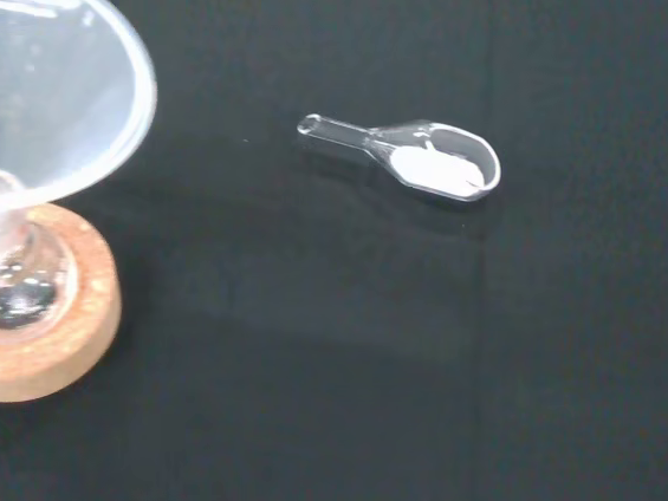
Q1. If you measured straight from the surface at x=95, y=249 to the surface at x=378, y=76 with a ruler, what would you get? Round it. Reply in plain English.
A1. The surface at x=378, y=76 lies at a distance from the surface at x=95, y=249 of about 19cm.

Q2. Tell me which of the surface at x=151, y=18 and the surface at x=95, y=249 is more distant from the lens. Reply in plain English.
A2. In terms of distance to the camera, between the surface at x=151, y=18 and the surface at x=95, y=249 the larger belongs to the surface at x=151, y=18.

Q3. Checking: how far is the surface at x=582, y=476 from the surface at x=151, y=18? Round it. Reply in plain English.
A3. Taking depth into account, the surface at x=582, y=476 and the surface at x=151, y=18 are 32cm apart.

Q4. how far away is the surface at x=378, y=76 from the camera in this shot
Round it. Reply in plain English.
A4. Along the camera's viewing axis, the surface at x=378, y=76 is 41cm out.

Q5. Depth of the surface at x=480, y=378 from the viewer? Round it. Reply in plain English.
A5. The estimated depth of the surface at x=480, y=378 from the camera is 34cm.

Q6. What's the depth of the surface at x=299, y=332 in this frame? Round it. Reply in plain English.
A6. In this image, the depth of the surface at x=299, y=332 is roughly 33cm.

